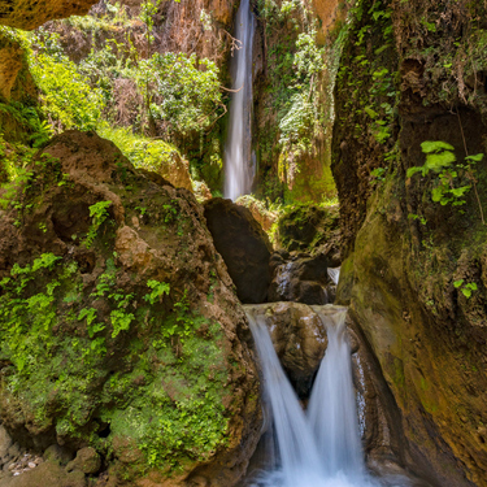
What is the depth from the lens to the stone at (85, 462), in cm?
320.3
